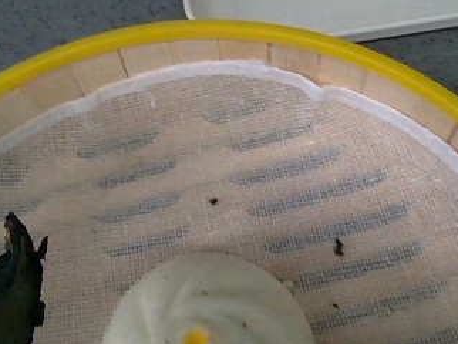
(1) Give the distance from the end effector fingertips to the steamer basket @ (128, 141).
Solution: 4.5 inches
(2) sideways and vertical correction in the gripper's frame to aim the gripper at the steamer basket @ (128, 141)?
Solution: left by 1.6 inches, then down by 1.3 inches
